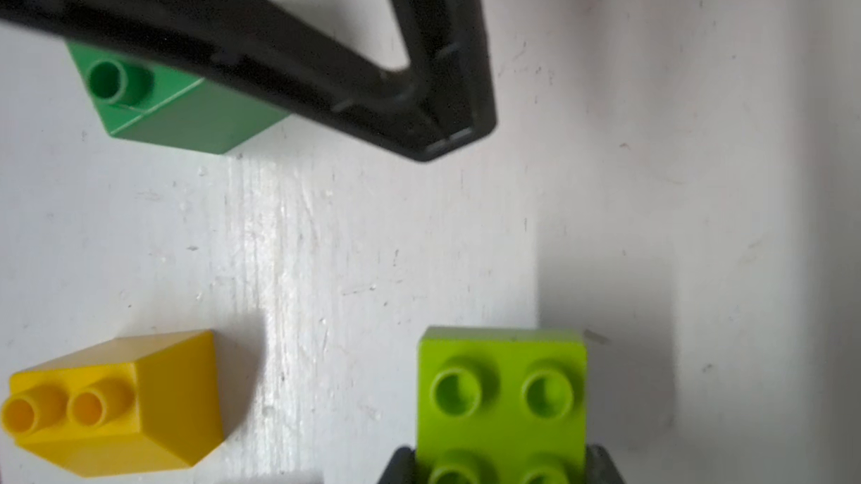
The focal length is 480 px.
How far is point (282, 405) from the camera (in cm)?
13.5
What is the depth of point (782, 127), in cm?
12.8
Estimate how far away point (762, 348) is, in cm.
12.9
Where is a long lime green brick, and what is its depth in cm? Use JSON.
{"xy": [499, 382], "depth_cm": 8.3}
